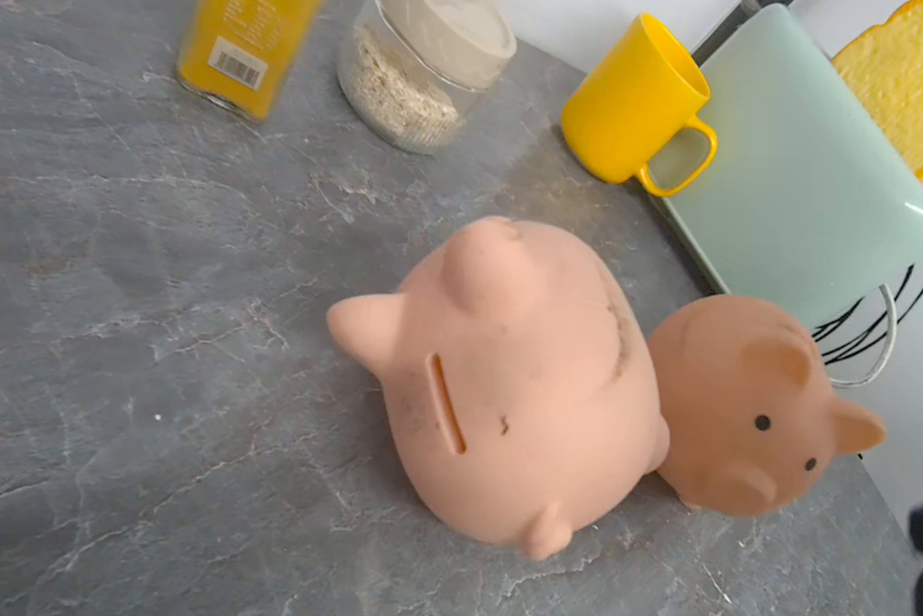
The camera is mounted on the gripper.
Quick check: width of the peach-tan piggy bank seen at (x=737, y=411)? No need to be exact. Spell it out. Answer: Ninety-nine millimetres.
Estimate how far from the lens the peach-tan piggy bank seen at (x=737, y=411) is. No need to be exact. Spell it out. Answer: Two hundred ninety-five millimetres.
